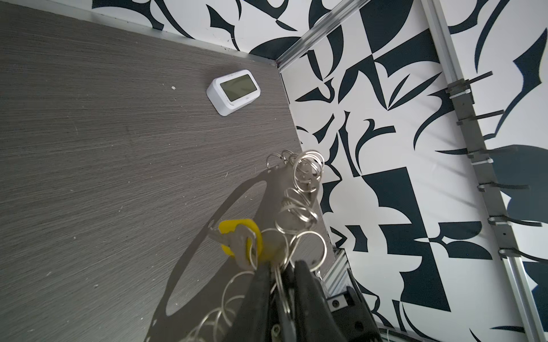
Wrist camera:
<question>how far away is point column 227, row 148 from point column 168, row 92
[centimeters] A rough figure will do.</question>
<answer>The distance is about 17 cm.</answer>
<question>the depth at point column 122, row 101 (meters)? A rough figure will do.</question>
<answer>Its depth is about 0.35 m.</answer>
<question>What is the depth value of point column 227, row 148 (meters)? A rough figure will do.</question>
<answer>0.48 m.</answer>
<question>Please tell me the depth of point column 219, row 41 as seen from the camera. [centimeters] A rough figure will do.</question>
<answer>Point column 219, row 41 sits about 55 cm away.</answer>
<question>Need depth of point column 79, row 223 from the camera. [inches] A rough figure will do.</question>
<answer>Somewhere near 11 in.</answer>
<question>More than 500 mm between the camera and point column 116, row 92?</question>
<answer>no</answer>
